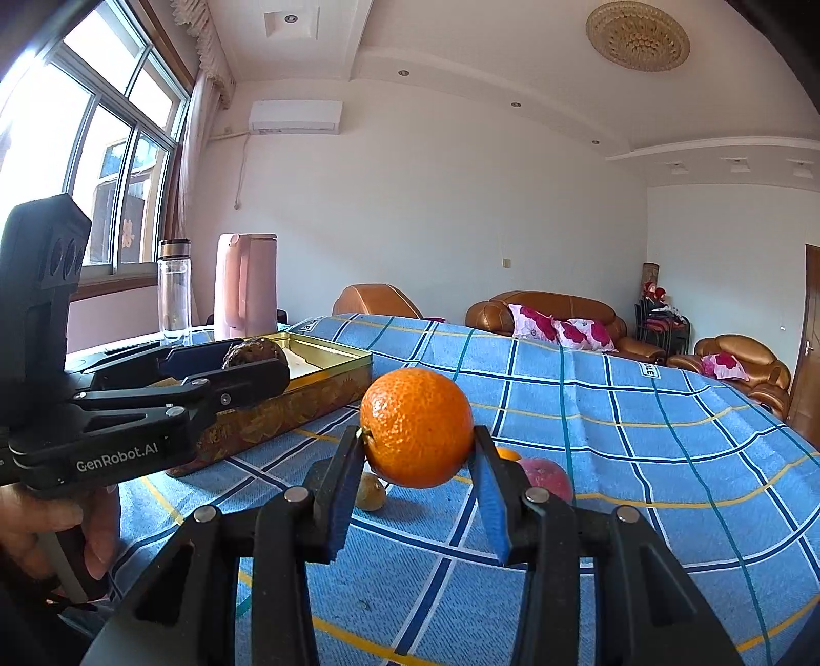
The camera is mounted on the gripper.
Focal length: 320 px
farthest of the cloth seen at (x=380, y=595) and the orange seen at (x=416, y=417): The cloth.
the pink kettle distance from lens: 478 millimetres.
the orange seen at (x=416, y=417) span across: 38 millimetres.
